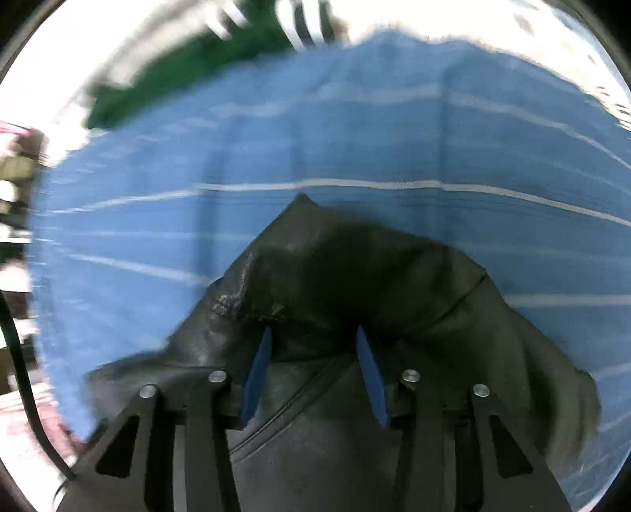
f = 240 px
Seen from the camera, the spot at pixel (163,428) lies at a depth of 5 cm.
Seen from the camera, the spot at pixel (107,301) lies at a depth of 20 cm.
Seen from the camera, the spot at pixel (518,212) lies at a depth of 10 cm.
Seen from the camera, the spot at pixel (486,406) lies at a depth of 5 cm.
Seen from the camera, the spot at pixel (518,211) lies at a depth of 10 cm.
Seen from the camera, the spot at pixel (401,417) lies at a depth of 6 cm.
